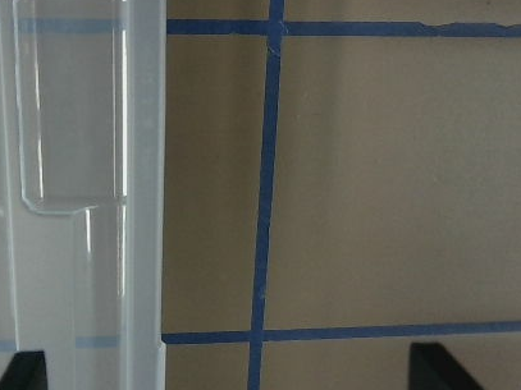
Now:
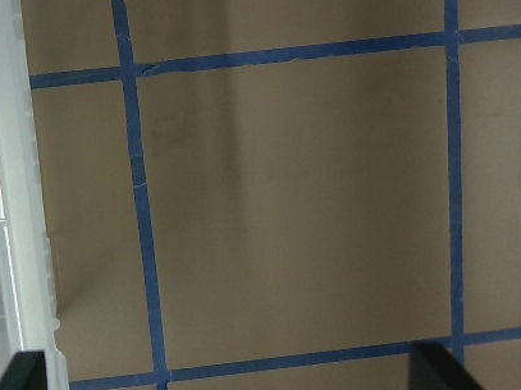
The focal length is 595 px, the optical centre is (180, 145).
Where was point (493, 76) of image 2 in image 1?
[316, 73]
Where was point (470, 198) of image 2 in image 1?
[281, 197]
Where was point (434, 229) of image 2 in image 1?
[241, 224]
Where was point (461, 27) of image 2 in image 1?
[286, 18]
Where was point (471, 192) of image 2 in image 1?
[282, 191]
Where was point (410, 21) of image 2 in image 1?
[232, 5]
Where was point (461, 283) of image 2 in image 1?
[264, 280]
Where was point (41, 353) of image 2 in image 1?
on the gripper
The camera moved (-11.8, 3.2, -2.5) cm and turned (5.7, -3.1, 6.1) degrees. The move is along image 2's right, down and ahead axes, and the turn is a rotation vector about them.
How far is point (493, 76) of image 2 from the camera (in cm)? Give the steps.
Same point in image 1: (316, 73)
Lens distortion: small
With the camera's turn undone = (316, 73) rotated by (-5.7, 3.1, -6.1) degrees = (344, 116)
Shift in x = 344 − 493 = -149 px
Pixels from centre = 344 − 180 = 164 px
Depth = (focal length × move right − pixels from centre × move ahead) / shift = (595 × (-11.8) − 164 × (-2.5)) / (-149) = (-7021 − (-410)) / (-149) = -6611 / (-149) = 44.4 cm
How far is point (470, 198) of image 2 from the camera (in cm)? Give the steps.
Same point in image 1: (281, 197)
Lens distortion: small
With the camera's turn undone = (281, 197) rotated by (-5.7, 3.1, -6.1) degrees = (324, 245)
Shift in x = 324 − 470 = -146 px
Pixels from centre = 324 − 180 = 144 px
Depth = (focal length × move right − pixels from centre × move ahead) / shift = (595 × (-11.8) − 144 × (-2.5)) / (-146) = (-7021 − (-360)) / (-146) = -6661 / (-146) = 45.6 cm
